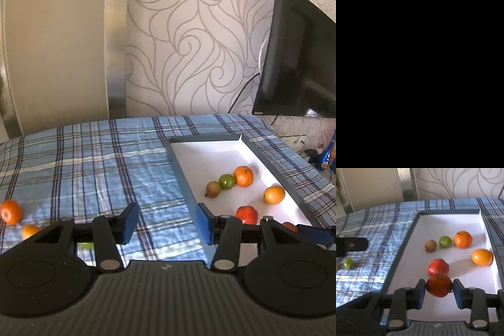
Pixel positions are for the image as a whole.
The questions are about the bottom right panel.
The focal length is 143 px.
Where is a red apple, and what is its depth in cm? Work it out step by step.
Pixel: (438, 266)
Opposite edges: (427, 268), (448, 265)
Apparent size = √((448 − 427)² + (268 − 265)²) = 21 px
True size ≈ 3.4 cm
Depth = focal length × true size ÷ apparent size = 143 × 3.4 ÷ 21 = 23.2 cm
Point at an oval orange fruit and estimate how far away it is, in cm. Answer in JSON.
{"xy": [482, 256], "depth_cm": 23.8}
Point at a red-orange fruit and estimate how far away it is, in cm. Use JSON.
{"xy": [439, 284], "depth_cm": 12.9}
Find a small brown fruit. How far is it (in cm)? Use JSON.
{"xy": [431, 245], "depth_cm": 28.9}
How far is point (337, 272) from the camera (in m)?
0.284
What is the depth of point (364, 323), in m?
0.050
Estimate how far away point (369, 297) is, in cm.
7.6
